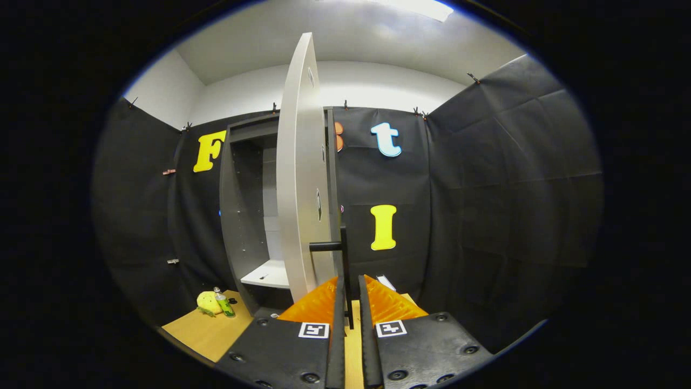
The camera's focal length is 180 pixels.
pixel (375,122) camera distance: 38.6 inches
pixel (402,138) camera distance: 39.2 inches
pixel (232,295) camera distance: 27.7 inches
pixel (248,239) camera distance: 22.7 inches
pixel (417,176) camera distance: 39.1 inches
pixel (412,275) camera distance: 38.1 inches
